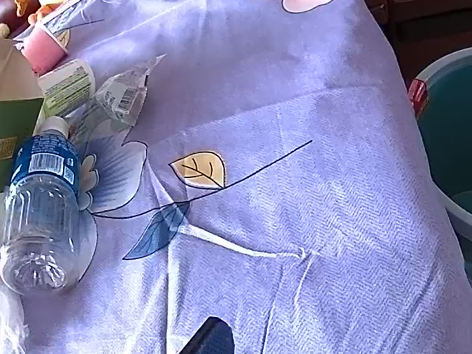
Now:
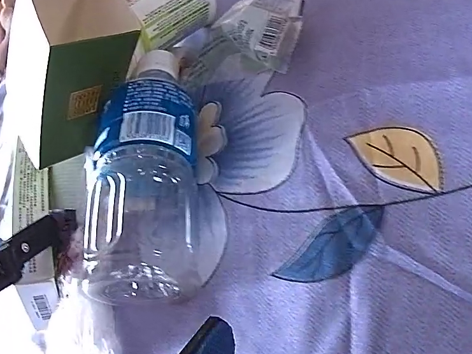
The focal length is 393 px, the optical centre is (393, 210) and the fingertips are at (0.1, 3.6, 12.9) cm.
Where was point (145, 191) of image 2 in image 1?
[44, 204]
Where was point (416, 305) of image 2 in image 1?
[208, 259]
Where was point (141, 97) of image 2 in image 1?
[42, 144]
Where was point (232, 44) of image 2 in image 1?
[103, 110]
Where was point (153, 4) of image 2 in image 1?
[51, 82]
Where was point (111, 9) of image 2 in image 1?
[24, 81]
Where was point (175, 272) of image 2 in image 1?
[62, 262]
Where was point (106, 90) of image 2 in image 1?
[19, 141]
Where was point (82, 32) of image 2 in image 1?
[5, 95]
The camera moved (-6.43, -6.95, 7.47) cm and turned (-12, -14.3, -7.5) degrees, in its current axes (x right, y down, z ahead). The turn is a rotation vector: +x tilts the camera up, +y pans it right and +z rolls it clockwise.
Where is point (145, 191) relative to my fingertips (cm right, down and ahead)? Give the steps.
In image 1: (44, 204)
Lens distortion: too large to triangulate
Estimated depth ~ 16.0 cm
Right of the camera ~ -11.8 cm
Down from the camera ~ -0.9 cm
From the fingertips = (right, down, depth) - fingertips = (-11.8, -0.9, 16.0) - (0.1, 3.6, 12.9) = (-11.9, -4.5, 3.1) cm
Between the fingers? no
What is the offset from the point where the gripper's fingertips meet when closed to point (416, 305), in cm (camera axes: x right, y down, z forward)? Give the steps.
In image 1: (208, 259)
Lens distortion: large, but it has little effect on this depth
With the camera's turn undone = (208, 259) rotated by (12, 14.3, 7.5) degrees = (318, 159)
Shift in y = 159 - 305 = -146 px
Pixels from centre = 159 - 210 = -51 px
Depth = (focal length * move down - pixels from centre * move ahead) / shift = (393 * (-6.95) - (-51) * 7.47) / (-146) = (-2731.35 - (-380.97)) / (-146) = -2350.38 / (-146) = 16.1 cm
Right of the camera = (x - centre x) * depth / focal length = (416 - 393) * 16.1 / 393 = 0.9 cm
Down from the camera = (y - centre y) * depth / focal length = (305 - 210) * 16.1 / 393 = 3.9 cm
From the fingertips = (right, down, depth) - fingertips = (0.9, 3.9, 16.1) - (0.1, 3.6, 12.9) = (0.8, 0.3, 3.2) cm
Between the fingers? no
